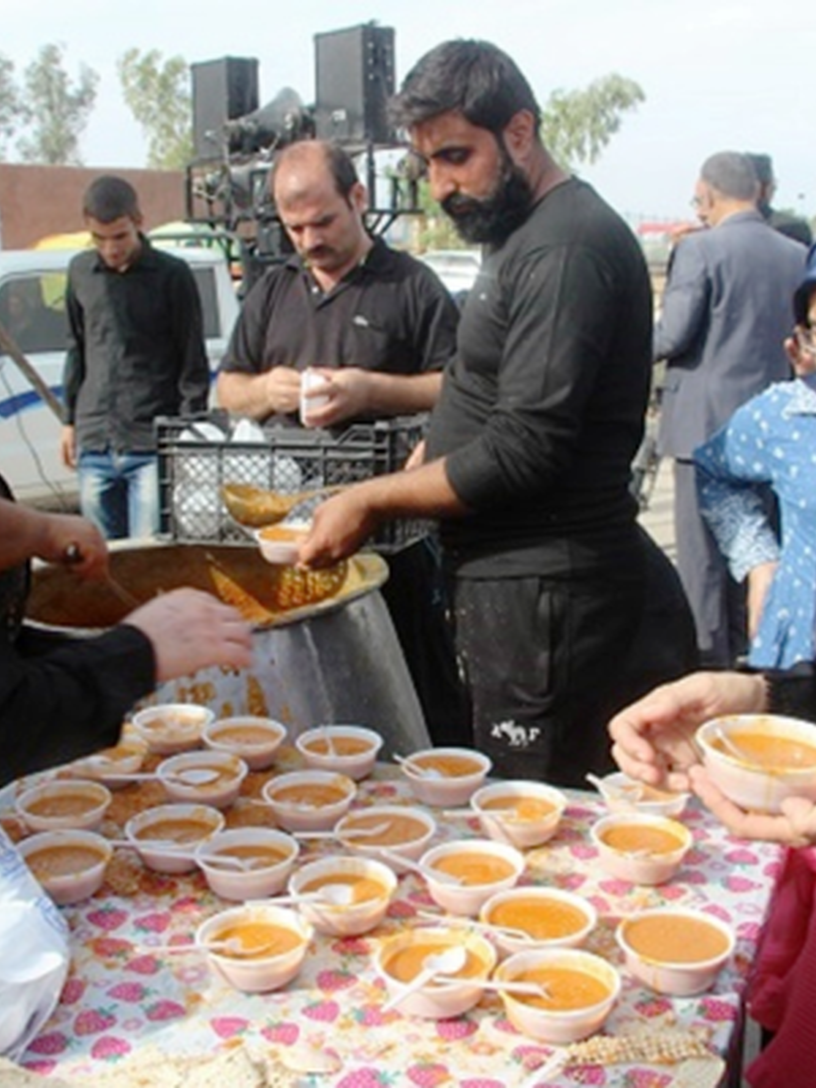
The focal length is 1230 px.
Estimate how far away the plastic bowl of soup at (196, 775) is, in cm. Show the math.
Opposite edges: (156, 768), (244, 782)
True size ~ 15.1 cm
Apparent size = sqrt((244 - 156)**2 + (782 - 768)**2) = 89 px
Depth = focal length * true size / apparent size = 1230 * 15.1 / 89 = 208.7 cm
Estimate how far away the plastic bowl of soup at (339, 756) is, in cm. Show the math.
Opposite edges: (298, 737), (378, 760)
True size ~ 15.0 cm
Apparent size = sqrt((378 - 298)**2 + (760 - 737)**2) = 83 px
Depth = focal length * true size / apparent size = 1230 * 15.0 / 83 = 222.3 cm
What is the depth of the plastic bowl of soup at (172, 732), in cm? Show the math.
Opposite edges: (131, 728), (213, 713)
True size ~ 15.6 cm
Apparent size = sqrt((213 - 131)**2 + (728 - 713)**2) = 83 px
Depth = focal length * true size / apparent size = 1230 * 15.6 / 83 = 231.2 cm
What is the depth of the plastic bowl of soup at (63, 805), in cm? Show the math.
Opposite edges: (15, 804), (112, 800)
True size ~ 15.8 cm
Apparent size = sqrt((112 - 15)**2 + (804 - 800)**2) = 97 px
Depth = focal length * true size / apparent size = 1230 * 15.8 / 97 = 200.4 cm
